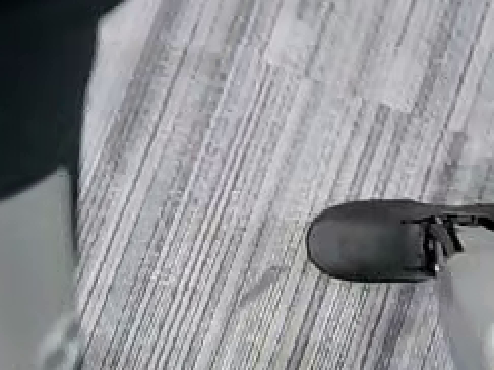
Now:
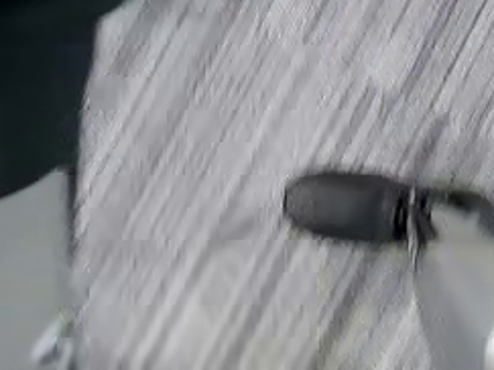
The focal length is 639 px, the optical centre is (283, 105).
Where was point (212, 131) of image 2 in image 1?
[223, 178]
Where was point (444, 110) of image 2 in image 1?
[460, 126]
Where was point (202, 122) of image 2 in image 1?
[211, 171]
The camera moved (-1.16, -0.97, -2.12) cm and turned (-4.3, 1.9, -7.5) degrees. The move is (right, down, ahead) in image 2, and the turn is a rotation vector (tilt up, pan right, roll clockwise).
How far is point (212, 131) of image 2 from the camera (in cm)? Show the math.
Same point in image 1: (223, 178)
Lens distortion: small
Without the rotation = (223, 178) rotated by (4.3, -1.9, 7.5) degrees = (196, 120)
Disparity in x = 196 - 212 = -16 px
Pixels from centre = 196 - 283 = -87 px
Depth = (focal length · move right - pixels from centre · move ahead) / disparity = (639 · (-1.16) - (-87) · (-2.12)) / (-16) = (-741.24 - 184.44) / (-16) = -925.68 / (-16) = 57.9 cm
